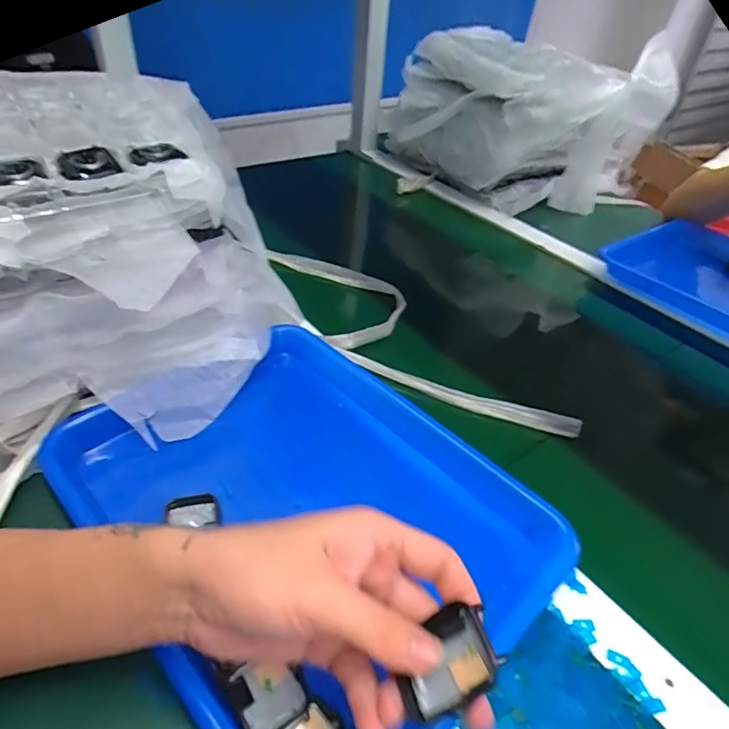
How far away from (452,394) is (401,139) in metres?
0.560

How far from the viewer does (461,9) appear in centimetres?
123.8

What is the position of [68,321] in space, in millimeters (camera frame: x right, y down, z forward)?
(-224, -32, 385)

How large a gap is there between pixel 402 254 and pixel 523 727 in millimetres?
794

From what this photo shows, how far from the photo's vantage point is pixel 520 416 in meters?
0.472

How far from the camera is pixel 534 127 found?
76.2cm

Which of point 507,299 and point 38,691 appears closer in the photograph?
point 38,691

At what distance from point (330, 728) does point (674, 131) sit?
286.2 centimetres

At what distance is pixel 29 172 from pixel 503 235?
64.6 centimetres

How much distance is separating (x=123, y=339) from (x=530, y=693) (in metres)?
0.380

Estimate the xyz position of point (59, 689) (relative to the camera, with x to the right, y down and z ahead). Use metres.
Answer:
(-0.171, 0.182, 0.285)

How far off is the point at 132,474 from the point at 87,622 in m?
0.235

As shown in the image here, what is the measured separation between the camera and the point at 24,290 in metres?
0.361

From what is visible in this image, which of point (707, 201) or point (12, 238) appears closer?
point (12, 238)

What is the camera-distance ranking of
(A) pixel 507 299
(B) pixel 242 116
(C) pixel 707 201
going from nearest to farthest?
(C) pixel 707 201 < (A) pixel 507 299 < (B) pixel 242 116

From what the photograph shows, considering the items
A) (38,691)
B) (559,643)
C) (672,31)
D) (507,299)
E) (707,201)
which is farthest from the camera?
(672,31)

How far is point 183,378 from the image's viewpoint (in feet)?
1.455

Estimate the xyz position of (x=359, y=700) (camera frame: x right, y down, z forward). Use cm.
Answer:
(-0.2, 14.6, 22.1)

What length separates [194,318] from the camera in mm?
433

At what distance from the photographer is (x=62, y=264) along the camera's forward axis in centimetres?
36.2

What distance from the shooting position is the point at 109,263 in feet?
1.257

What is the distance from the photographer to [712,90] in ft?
7.410

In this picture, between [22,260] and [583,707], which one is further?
[22,260]
